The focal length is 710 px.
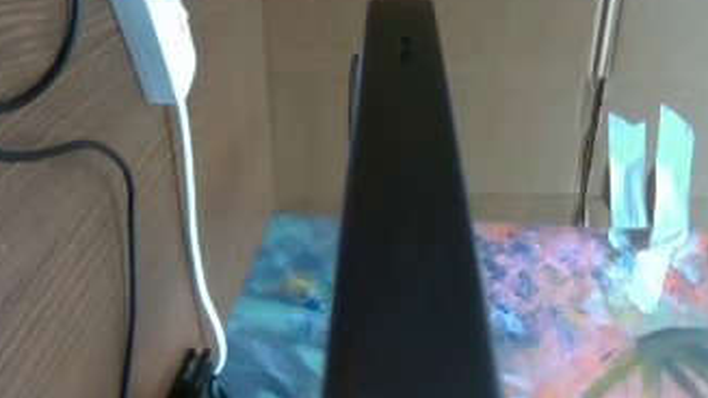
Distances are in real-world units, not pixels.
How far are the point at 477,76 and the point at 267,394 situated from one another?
0.615 m

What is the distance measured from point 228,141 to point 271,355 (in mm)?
487

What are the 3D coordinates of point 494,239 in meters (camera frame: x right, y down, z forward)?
(0.211, 0.060, 1.035)

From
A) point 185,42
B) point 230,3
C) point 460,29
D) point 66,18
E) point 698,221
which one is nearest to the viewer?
point 66,18

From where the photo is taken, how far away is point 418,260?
0.239 ft

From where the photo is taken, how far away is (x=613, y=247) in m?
1.028

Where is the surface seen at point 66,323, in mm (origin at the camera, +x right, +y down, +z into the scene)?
(-163, 71, 411)

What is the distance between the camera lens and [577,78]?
915 millimetres

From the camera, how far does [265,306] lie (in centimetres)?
109.0

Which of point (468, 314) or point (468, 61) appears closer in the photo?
point (468, 314)

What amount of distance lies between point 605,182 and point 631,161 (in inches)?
1.83

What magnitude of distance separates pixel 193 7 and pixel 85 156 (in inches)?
9.59

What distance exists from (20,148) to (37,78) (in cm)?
4.0

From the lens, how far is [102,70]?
0.452m

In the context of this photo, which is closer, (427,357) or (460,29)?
(427,357)

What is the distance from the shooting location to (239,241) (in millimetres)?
804

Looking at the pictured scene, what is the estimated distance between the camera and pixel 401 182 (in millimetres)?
84

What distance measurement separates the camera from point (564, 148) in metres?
0.961

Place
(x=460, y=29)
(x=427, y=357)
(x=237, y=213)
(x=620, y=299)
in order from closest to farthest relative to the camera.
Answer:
1. (x=427, y=357)
2. (x=237, y=213)
3. (x=460, y=29)
4. (x=620, y=299)

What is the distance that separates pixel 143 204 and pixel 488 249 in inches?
25.07

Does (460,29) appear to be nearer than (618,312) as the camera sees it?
Yes

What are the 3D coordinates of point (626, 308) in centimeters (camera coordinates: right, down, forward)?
(43.0, 17.2, 107.5)

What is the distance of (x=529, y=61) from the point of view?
911mm
